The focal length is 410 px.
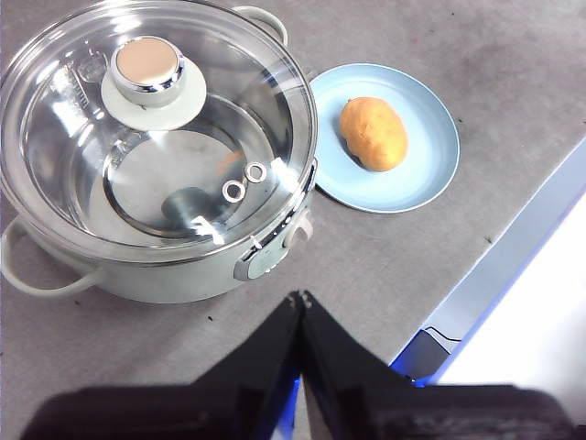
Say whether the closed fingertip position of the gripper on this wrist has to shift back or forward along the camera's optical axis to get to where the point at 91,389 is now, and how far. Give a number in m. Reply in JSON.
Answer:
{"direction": "back", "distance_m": 0.075}

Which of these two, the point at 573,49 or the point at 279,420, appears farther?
the point at 573,49

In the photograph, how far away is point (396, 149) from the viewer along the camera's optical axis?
444 mm

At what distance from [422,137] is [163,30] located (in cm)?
31.0

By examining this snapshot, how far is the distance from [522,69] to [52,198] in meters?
0.593

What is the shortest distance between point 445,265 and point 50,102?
40.4 centimetres

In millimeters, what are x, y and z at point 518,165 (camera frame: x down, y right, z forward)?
(-68, 270, 516)

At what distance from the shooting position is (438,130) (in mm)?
507

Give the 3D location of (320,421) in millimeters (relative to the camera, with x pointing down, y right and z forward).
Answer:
(45, 5, 93)

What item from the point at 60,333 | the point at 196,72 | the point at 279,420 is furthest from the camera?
the point at 60,333

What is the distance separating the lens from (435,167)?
48.9 centimetres

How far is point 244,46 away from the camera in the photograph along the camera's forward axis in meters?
0.375

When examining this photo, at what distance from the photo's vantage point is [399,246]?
0.456 metres

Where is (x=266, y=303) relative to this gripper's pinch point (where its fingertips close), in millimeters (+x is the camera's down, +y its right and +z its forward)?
(57, -33, 284)

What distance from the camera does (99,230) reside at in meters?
0.361

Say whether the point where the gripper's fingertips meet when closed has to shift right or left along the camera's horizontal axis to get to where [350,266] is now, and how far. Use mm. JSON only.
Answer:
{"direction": "right", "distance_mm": 54}

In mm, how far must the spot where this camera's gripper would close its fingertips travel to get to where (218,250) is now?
171

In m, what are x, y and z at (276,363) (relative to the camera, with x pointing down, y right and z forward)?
(0.030, -0.005, 0.086)

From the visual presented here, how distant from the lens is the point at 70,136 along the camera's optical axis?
0.362 metres

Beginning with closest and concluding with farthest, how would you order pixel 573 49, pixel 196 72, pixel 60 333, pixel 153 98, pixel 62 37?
pixel 153 98 → pixel 196 72 → pixel 62 37 → pixel 60 333 → pixel 573 49

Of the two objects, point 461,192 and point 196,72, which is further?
point 461,192

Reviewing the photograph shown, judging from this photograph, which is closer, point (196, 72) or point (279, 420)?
point (279, 420)

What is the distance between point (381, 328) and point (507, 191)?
9.23 inches

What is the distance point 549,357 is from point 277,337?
483 millimetres

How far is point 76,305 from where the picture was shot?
15.54 inches

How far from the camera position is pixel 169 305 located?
0.404 meters

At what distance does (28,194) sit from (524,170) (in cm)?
51.7
